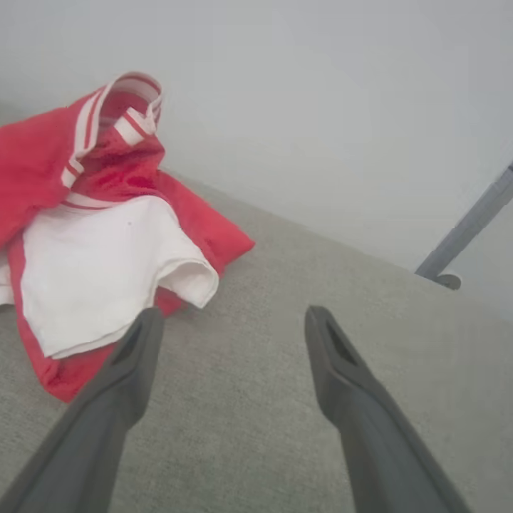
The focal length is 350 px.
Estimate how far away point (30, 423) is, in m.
0.18
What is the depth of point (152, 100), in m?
0.26
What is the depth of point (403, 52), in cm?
40.3
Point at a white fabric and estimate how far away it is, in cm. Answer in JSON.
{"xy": [107, 254], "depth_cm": 21.5}
